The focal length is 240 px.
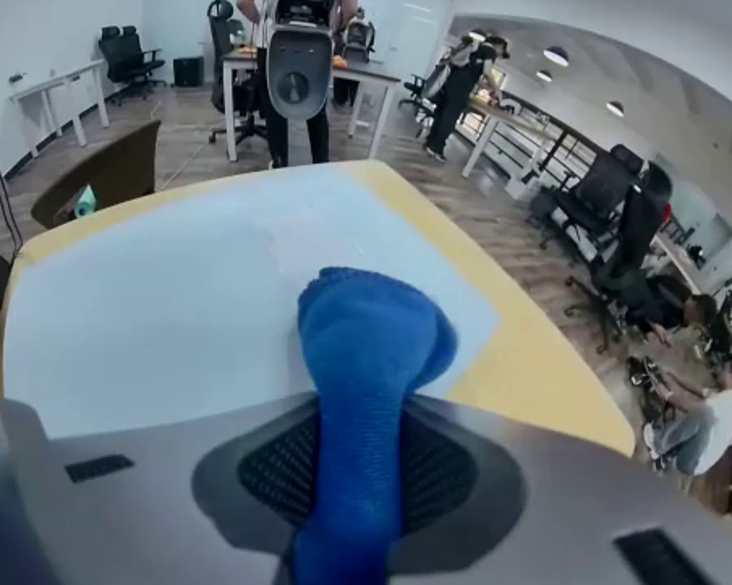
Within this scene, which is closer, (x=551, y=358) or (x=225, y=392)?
(x=225, y=392)

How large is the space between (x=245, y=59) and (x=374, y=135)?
1.101 meters

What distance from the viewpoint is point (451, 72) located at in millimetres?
1762

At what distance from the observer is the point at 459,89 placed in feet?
6.111

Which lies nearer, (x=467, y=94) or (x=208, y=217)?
(x=208, y=217)

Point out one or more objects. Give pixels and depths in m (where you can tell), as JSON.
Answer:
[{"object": "sheet", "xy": [170, 316], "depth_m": 0.182}, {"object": "cloth", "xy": [373, 342]}]

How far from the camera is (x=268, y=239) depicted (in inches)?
10.16

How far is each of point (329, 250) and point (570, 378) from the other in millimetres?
330

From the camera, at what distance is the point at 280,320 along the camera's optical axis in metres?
0.207

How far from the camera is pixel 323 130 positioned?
1397 mm

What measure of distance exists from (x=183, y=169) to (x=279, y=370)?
6.533 ft

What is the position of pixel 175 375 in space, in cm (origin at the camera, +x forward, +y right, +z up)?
(15.9, -14.7, -6.7)

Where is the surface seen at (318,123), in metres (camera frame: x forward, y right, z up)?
(1.349, -0.315, 1.086)

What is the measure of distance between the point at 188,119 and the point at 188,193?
2.859m

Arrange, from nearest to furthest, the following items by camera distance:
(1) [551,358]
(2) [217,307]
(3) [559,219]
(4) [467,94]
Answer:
(2) [217,307]
(1) [551,358]
(4) [467,94]
(3) [559,219]

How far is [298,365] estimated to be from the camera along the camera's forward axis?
18.9 cm

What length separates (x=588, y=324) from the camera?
4.850ft

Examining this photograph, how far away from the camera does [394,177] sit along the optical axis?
0.412m
